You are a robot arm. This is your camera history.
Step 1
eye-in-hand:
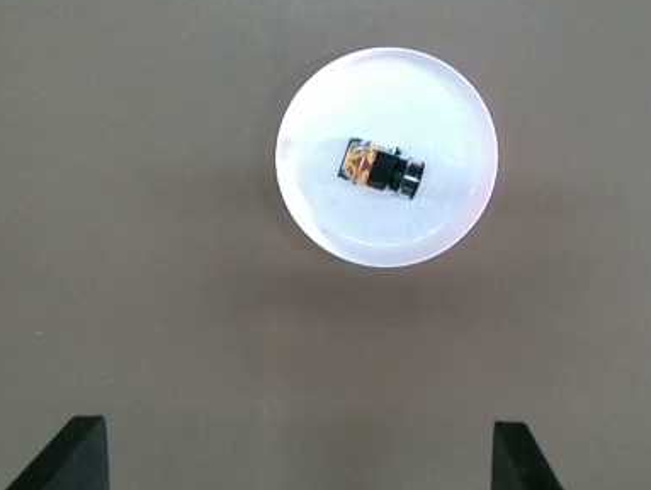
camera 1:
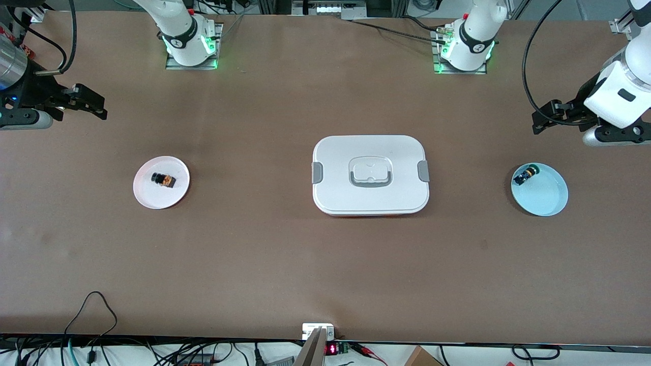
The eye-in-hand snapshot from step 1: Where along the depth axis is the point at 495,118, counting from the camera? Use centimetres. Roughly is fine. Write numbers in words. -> fifty-five centimetres
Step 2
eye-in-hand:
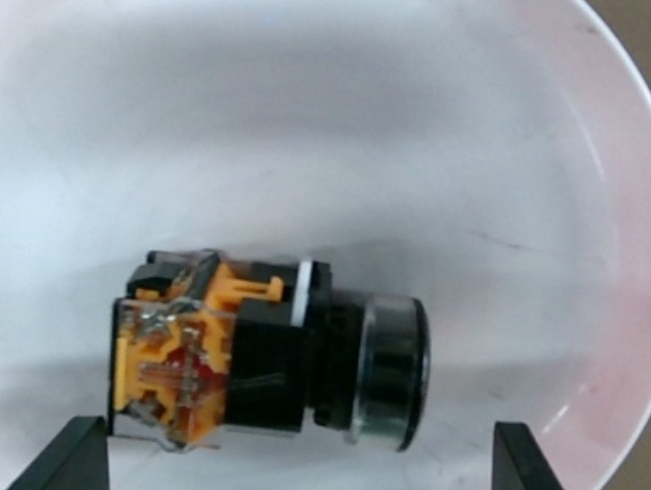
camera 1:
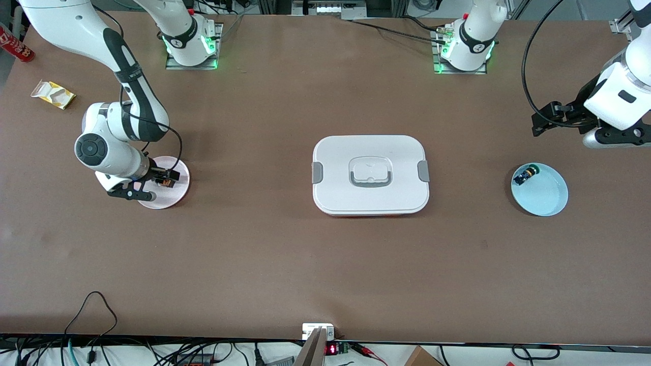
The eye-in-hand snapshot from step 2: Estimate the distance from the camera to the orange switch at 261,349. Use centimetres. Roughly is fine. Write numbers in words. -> fourteen centimetres
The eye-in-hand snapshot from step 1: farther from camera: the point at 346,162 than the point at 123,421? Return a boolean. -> false
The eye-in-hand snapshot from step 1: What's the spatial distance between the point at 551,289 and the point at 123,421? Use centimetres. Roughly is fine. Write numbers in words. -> forty-two centimetres
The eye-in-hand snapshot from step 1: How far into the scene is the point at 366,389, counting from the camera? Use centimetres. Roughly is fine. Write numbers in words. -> sixty-two centimetres
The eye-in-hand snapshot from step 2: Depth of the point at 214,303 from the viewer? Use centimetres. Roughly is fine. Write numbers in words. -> fourteen centimetres
